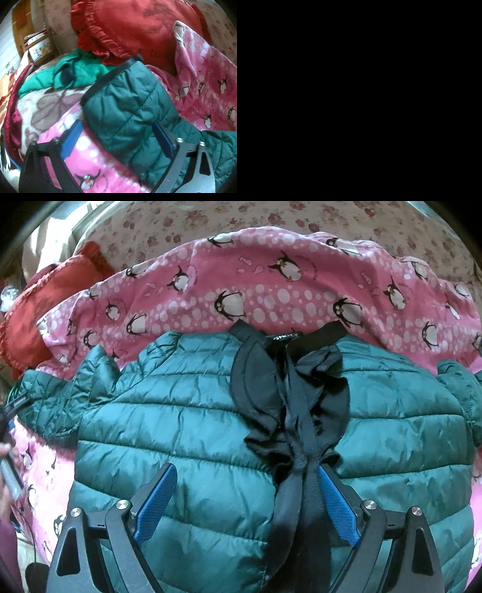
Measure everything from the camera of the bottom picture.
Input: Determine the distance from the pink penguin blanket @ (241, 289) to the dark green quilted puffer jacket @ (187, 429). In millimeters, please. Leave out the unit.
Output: 236
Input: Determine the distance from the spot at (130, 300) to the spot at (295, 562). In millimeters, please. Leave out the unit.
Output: 456
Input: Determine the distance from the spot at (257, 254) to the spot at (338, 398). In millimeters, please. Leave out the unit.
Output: 250
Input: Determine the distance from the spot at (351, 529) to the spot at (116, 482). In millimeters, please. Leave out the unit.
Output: 167
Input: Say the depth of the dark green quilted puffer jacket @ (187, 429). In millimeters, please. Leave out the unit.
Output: 150
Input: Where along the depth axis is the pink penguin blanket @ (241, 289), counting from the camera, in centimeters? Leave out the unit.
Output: 24.7
